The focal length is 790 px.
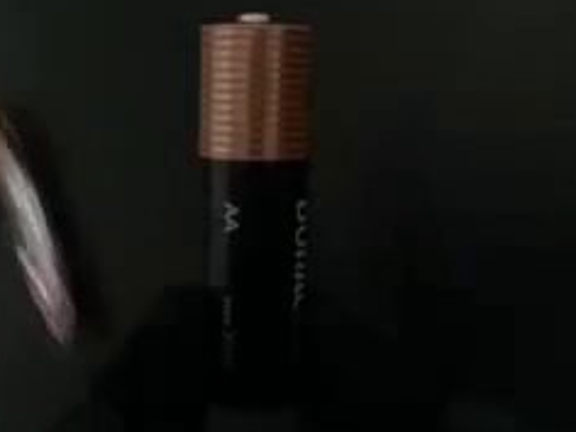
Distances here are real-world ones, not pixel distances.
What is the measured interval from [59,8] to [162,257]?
6.8 cm

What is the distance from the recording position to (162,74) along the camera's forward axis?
182mm

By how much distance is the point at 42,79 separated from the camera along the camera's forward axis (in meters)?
0.192

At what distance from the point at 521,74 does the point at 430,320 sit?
0.051 m

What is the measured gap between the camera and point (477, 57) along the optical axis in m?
0.163

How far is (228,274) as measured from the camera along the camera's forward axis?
0.321 feet

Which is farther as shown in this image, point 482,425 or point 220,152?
point 220,152

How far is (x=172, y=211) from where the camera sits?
18.0 cm

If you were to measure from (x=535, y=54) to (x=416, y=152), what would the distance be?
0.029 meters

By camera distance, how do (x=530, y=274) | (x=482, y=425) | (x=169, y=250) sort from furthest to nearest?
(x=169, y=250), (x=530, y=274), (x=482, y=425)

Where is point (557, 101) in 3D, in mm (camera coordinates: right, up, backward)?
(50, 22, -158)

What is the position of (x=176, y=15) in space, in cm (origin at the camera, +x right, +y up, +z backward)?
(-2.6, 4.7, -18.2)

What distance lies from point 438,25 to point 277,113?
7.9 cm

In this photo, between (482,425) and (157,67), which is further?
(157,67)

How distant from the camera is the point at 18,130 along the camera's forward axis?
0.633ft

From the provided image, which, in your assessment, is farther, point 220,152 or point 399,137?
point 399,137

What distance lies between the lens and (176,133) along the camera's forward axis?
18.1 cm

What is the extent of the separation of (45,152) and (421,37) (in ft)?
0.305

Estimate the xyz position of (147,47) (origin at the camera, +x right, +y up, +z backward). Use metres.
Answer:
(-0.033, 0.040, -0.183)

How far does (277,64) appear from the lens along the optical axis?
0.319 ft

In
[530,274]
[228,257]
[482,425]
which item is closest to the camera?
[482,425]

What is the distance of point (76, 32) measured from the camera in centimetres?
18.9
